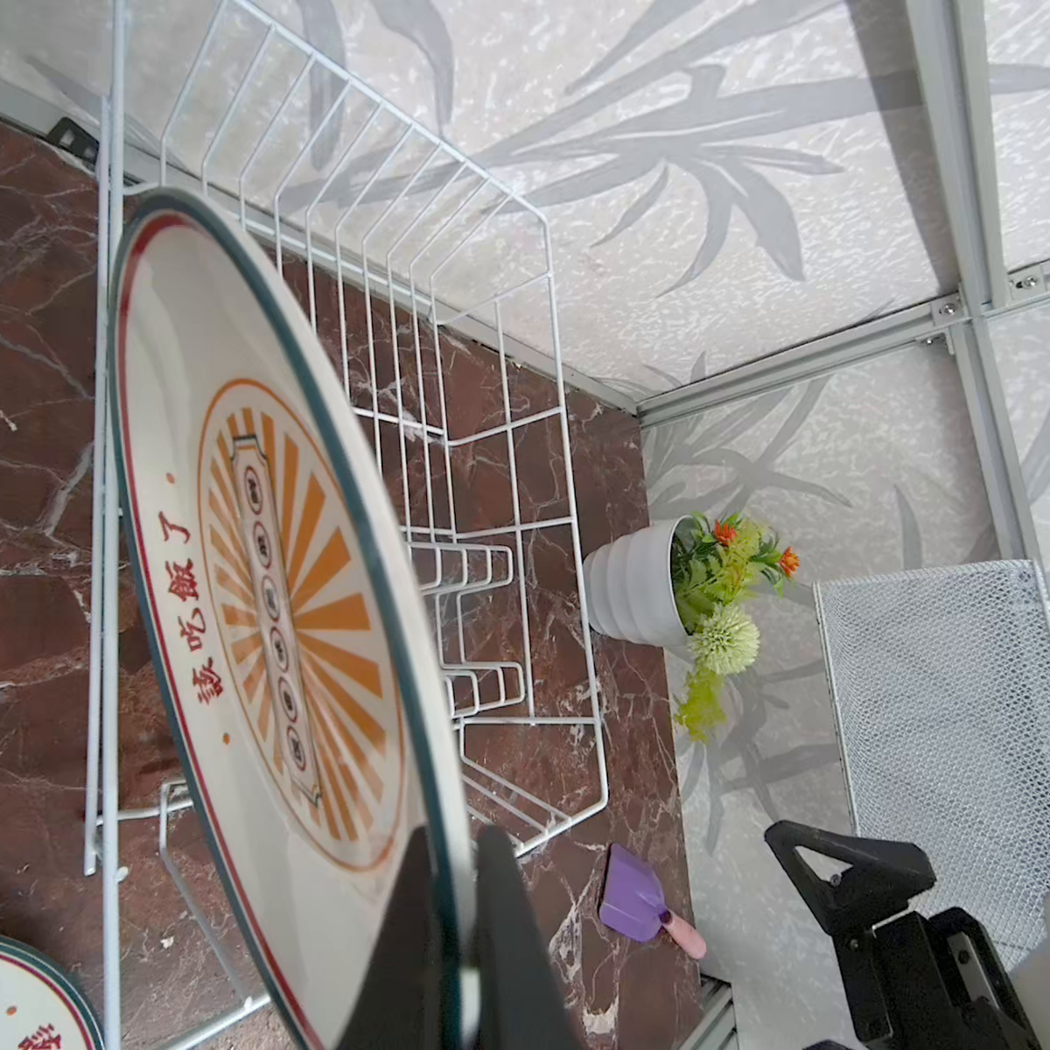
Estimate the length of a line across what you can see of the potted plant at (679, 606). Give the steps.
Real size ≈ 18.6 cm
Opposite edges: (586, 559), (759, 646)
Size in the image = √((759 - 586)² + (646 - 559)²) = 194 px
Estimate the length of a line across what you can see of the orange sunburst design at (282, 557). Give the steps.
Real size ≈ 10.8 cm
Opposite edges: (242, 380), (355, 870)
Size in the image = √((355 - 242)² + (870 - 380)²) = 503 px
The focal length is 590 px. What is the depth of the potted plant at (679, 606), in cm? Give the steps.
Depth = focal length × real size / size in the image = 590 × 18.6 / 194 = 56.6 cm
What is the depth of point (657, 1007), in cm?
63.7
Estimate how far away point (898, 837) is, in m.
0.656
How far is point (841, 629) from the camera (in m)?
0.644
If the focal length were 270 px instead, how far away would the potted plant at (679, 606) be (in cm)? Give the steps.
Depth = focal length × real size / size in the image = 270 × 18.6 / 194 = 25.9 cm
